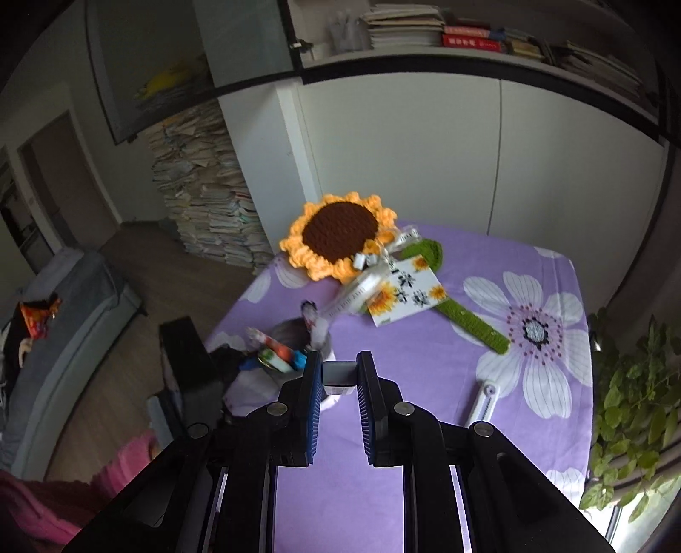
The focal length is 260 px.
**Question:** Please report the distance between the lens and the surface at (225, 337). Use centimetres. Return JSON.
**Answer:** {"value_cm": 38.9}

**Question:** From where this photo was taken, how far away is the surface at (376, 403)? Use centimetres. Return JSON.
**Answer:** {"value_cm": 8.2}

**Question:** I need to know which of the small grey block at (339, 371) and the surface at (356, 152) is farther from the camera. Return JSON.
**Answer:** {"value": "surface at (356, 152)"}

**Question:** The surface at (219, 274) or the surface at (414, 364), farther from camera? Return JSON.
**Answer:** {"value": "surface at (219, 274)"}

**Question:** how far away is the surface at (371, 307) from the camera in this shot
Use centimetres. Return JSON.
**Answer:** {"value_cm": 35.1}

